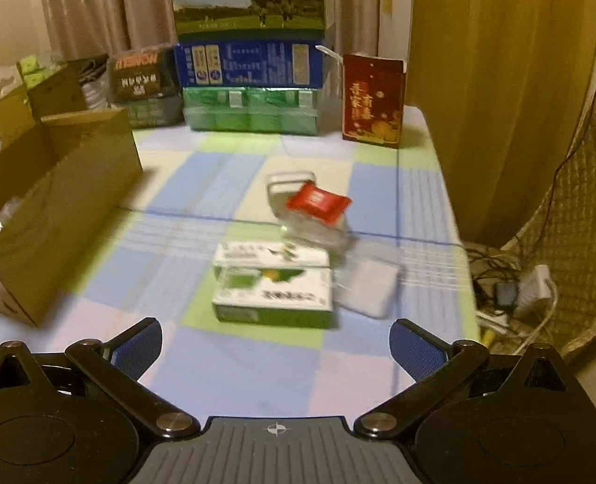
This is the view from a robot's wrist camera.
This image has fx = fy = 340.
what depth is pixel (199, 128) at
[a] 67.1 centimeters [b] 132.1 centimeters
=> [a]
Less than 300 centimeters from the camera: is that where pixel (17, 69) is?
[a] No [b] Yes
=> [b]
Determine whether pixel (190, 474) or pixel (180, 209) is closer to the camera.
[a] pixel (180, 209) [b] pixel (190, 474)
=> [b]
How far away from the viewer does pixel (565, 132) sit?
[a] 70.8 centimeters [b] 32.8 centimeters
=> [a]
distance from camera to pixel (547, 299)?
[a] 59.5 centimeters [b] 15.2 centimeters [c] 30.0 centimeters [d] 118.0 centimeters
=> [a]
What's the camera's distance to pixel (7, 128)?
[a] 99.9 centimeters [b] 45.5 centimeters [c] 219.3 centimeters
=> [a]
